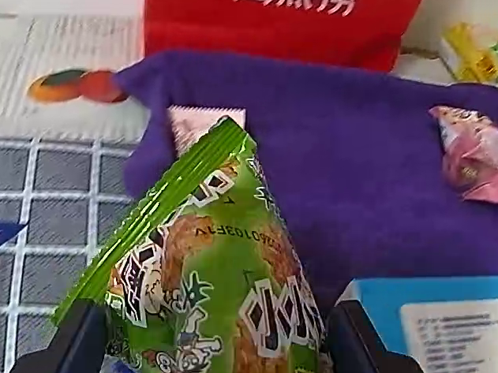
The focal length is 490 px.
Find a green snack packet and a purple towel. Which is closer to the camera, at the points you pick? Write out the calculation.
Green snack packet: at (200, 280), depth ≈ 10.4 cm
Purple towel: at (349, 141), depth ≈ 36.2 cm
Compare the depths: 10.4 < 36.2
Closer to the camera: green snack packet
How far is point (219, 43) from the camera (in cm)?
37.4
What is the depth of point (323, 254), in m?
0.29
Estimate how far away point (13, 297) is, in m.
0.24
